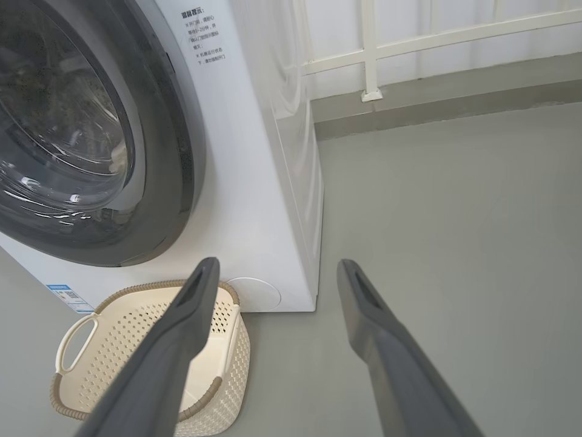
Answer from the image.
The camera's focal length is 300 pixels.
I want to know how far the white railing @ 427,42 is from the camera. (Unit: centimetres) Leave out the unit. 96.8
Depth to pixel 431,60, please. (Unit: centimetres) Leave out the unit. 105.2
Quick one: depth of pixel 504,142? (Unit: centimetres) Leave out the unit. 80.6
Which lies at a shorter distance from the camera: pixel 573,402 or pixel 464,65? pixel 573,402
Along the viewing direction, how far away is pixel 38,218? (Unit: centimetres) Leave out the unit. 41.9
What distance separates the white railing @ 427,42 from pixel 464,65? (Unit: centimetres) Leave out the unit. 19.1
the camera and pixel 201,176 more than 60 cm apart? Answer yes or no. No
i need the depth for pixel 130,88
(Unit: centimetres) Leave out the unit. 26.4
